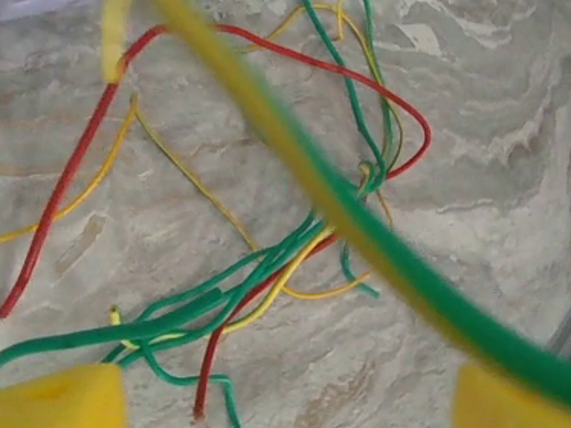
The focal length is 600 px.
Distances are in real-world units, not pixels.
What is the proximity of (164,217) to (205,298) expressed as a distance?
0.114 ft

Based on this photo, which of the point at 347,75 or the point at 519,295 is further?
the point at 519,295

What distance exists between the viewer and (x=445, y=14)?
36.8 cm

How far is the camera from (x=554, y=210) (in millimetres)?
407

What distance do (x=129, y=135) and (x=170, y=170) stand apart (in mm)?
21

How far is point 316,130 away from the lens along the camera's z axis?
0.285 meters

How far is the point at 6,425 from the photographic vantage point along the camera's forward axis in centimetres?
7.3

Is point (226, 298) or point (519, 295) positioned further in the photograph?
point (519, 295)

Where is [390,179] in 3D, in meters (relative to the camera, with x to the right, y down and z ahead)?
(0.054, -0.018, 0.310)

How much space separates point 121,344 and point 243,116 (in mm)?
104

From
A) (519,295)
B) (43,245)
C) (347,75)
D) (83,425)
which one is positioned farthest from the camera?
(519,295)

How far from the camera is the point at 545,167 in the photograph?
41.0 centimetres

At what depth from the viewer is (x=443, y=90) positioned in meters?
0.353

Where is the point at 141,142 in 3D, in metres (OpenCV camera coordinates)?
(-0.055, -0.027, 0.227)

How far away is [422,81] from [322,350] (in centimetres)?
16.7

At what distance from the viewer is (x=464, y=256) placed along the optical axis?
338 millimetres

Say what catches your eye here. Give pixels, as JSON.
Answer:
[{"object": "green cable", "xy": [501, 340]}]

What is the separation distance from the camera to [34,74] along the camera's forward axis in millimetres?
206
